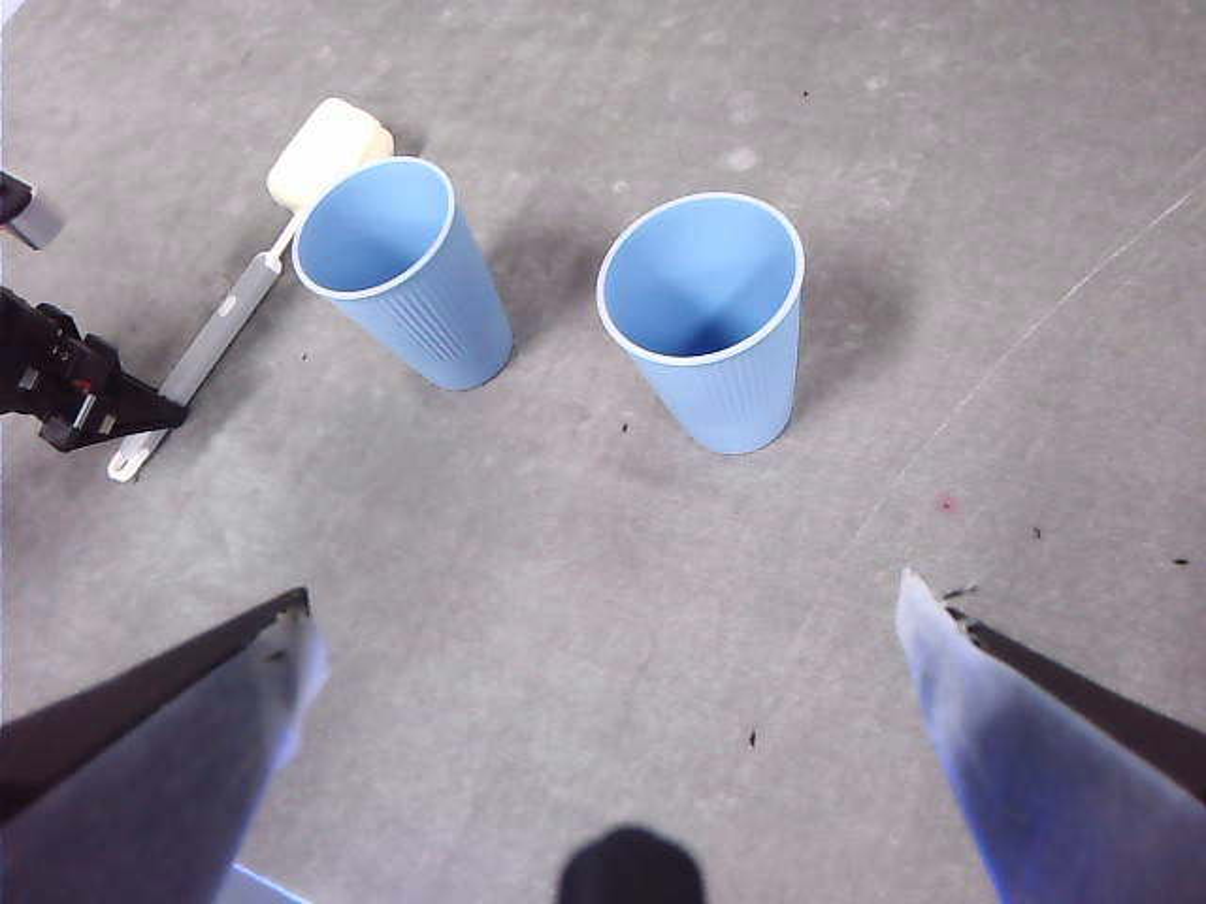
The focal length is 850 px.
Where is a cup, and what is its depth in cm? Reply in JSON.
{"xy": [701, 281], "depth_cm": 38.9}
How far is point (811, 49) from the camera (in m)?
0.52
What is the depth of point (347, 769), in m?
0.40
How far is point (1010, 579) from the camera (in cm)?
35.5
